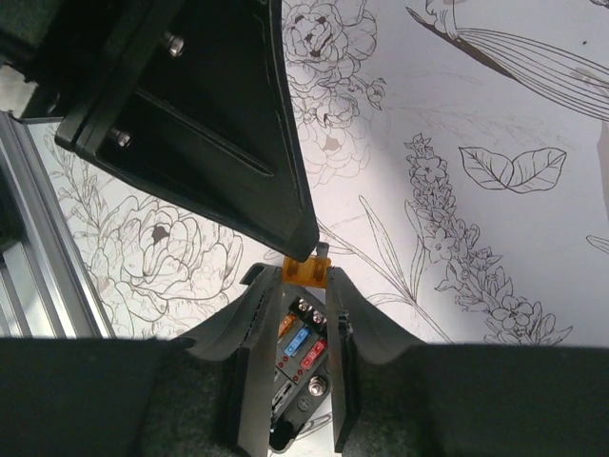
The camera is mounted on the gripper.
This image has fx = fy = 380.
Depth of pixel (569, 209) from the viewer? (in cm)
23.7 cm.
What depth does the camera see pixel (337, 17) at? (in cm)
29.3 cm.
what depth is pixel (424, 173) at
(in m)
0.261 m.
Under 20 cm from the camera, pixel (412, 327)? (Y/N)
N.
